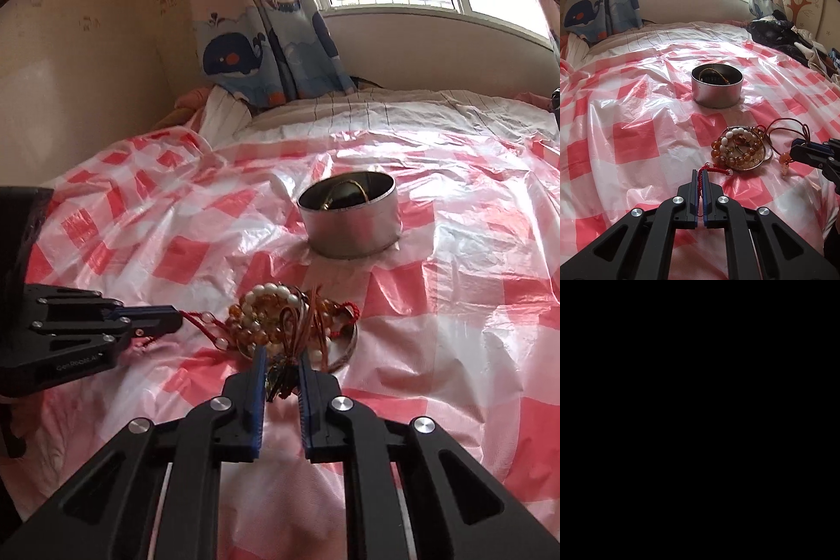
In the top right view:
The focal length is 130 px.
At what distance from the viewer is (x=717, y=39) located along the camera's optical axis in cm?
58.4

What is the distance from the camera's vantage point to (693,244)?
3.46 inches

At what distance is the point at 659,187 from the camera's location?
13.2 cm

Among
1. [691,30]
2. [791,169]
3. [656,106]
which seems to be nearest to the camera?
[791,169]

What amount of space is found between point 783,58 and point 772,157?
1.708 feet

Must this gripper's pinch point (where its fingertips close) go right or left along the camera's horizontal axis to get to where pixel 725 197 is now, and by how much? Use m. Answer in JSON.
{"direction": "right", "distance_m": 0.020}

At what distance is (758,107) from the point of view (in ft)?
0.755

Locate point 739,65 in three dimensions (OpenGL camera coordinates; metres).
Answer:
(0.115, 0.218, -0.334)

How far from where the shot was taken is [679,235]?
9.3cm

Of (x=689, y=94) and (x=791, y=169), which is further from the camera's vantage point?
(x=689, y=94)

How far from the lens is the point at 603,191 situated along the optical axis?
0.321ft

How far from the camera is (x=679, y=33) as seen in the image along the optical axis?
1.799 feet

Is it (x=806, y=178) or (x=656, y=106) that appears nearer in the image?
(x=806, y=178)

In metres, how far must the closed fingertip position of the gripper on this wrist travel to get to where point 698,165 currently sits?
0.023

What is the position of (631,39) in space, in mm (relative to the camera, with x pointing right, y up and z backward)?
(-355, 532, -479)

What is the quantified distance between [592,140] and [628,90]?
0.391ft

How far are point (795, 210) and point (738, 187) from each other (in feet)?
0.265

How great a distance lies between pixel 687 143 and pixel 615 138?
9.4 cm

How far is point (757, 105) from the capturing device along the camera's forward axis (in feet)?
0.766

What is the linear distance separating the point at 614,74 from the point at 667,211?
30.2 cm

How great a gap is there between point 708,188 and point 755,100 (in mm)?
215

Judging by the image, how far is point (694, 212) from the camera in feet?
0.239

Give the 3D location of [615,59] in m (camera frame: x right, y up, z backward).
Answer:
(-0.275, 0.266, -0.312)

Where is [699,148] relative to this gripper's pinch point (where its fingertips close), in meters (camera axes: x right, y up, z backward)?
(0.003, 0.024, -0.039)

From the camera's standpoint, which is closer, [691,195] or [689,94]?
[691,195]

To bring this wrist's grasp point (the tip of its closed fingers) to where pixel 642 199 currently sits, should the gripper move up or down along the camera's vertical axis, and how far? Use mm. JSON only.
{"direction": "down", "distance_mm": 26}

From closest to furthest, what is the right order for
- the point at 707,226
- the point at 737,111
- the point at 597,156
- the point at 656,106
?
1. the point at 707,226
2. the point at 597,156
3. the point at 656,106
4. the point at 737,111
